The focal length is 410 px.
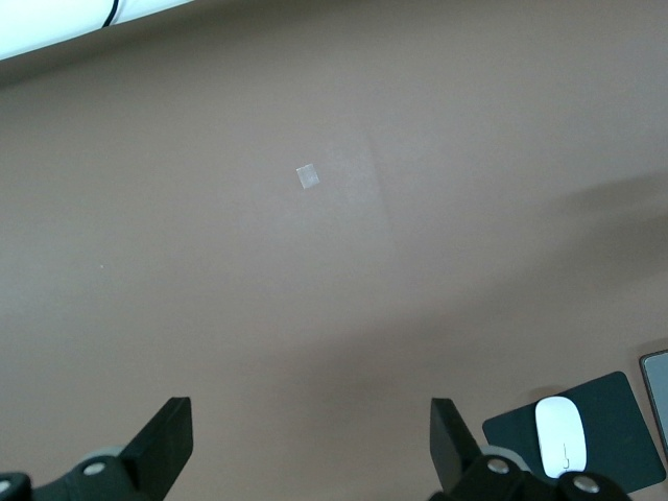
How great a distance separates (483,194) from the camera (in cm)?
54.9

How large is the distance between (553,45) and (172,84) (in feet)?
1.72

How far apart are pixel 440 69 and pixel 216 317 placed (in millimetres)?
465

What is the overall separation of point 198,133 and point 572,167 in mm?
516

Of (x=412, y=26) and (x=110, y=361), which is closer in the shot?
(x=412, y=26)

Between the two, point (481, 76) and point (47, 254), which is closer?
point (481, 76)

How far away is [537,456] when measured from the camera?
553 millimetres

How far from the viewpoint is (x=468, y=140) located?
548mm

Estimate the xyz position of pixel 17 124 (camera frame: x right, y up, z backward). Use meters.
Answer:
(-0.466, 0.190, -0.585)

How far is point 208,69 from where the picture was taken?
566 mm

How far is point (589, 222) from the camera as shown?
0.54 metres

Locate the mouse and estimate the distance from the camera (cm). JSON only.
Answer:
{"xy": [559, 432], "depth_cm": 53.8}

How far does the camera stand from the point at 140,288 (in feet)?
1.91

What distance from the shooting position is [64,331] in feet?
1.94

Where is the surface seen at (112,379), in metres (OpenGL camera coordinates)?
(-0.331, -0.182, -0.589)

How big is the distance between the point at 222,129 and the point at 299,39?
16.4cm

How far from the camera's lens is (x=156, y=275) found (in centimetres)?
58.0
